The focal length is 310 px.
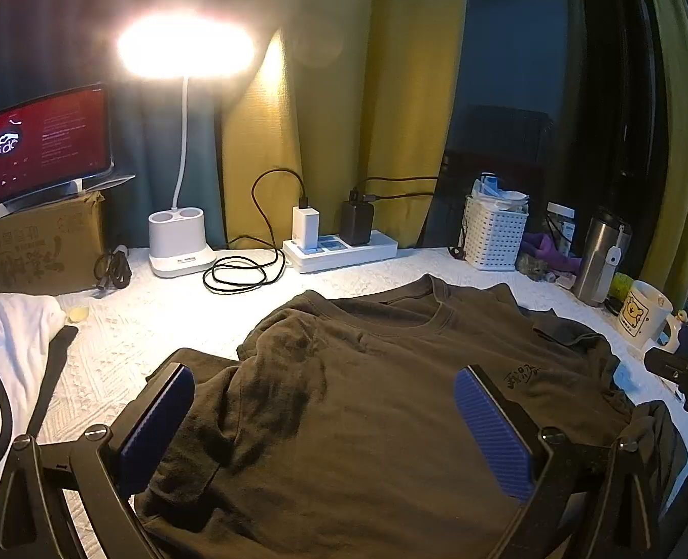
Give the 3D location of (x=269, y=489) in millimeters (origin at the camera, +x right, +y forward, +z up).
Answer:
(-47, 169, -140)

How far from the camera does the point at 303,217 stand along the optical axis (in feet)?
1.476

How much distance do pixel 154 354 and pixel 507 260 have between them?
0.570 meters

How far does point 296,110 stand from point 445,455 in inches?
17.36

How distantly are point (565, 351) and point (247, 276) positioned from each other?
0.442 m

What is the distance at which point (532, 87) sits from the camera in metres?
0.539

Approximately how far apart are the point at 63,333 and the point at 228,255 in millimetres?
287

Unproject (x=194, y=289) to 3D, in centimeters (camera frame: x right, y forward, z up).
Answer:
(-19.7, 38.0, -1.4)

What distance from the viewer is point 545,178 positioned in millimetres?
568

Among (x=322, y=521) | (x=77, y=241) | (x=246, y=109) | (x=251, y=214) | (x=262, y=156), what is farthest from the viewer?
(x=251, y=214)

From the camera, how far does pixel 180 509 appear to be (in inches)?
5.21

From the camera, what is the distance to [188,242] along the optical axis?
437mm

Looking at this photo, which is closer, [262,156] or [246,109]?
[246,109]

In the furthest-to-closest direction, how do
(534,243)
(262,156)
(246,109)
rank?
1. (534,243)
2. (262,156)
3. (246,109)

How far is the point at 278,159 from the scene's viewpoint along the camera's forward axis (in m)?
0.429

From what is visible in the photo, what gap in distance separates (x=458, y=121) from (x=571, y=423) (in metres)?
0.505

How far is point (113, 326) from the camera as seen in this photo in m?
0.285

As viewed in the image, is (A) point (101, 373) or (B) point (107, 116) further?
(B) point (107, 116)

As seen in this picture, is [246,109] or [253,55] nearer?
[253,55]

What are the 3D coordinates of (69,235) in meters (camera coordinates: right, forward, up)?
(-0.353, 0.283, 0.057)

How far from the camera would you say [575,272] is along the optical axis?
52.3cm

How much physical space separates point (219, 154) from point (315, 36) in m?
0.230

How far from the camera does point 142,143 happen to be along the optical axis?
0.361 meters
